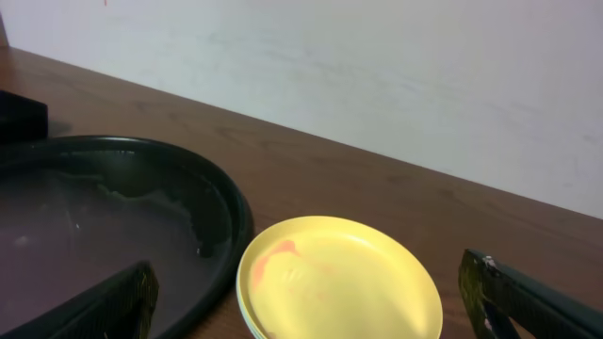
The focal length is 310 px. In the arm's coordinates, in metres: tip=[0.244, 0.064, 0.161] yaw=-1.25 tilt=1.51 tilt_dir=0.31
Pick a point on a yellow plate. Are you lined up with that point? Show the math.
Yellow plate: at (340, 282)
Spot straight below the gripper: below the image
Gap right in the image ≈ 0.069 m
Gap up in the image ≈ 0.154 m
Image right, in the arm's axes = (cos(yaw), sin(yaw)) = (cos(-1.25), sin(-1.25)) = (0.315, -0.949)
Image up, in the arm's axes = (-sin(yaw), cos(yaw)) = (0.949, 0.315)
Move = gap right * image right + gap up * image up = 0.069 * (0.315, -0.949) + 0.154 * (0.949, 0.315) = (0.168, -0.017) m
Goal = tip + move = (0.244, 0.064) + (0.168, -0.017) = (0.412, 0.047) m
Length of the move = sqrt(0.168^2 + (-0.017)^2) = 0.169 m
Lined up (within 0.02 m)? 0.169 >= 0.02, so no
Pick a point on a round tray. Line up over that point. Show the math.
Round tray: at (226, 212)
Spot straight below the gripper: below the image
Gap right in the image ≈ -0.065 m
Gap up in the image ≈ 0.236 m
Image right, in the arm's axes = (cos(yaw), sin(yaw)) = (cos(-1.25), sin(-1.25)) = (0.315, -0.949)
Image up, in the arm's axes = (-sin(yaw), cos(yaw)) = (0.949, 0.315)
Move = gap right * image right + gap up * image up = -0.065 * (0.315, -0.949) + 0.236 * (0.949, 0.315) = (0.203, 0.136) m
Goal = tip + move = (0.244, 0.064) + (0.203, 0.136) = (0.447, 0.200) m
Length of the move = sqrt(0.203^2 + 0.136^2) = 0.244 m
Already lined up (within 0.02 m)? 0.244 >= 0.02, so no
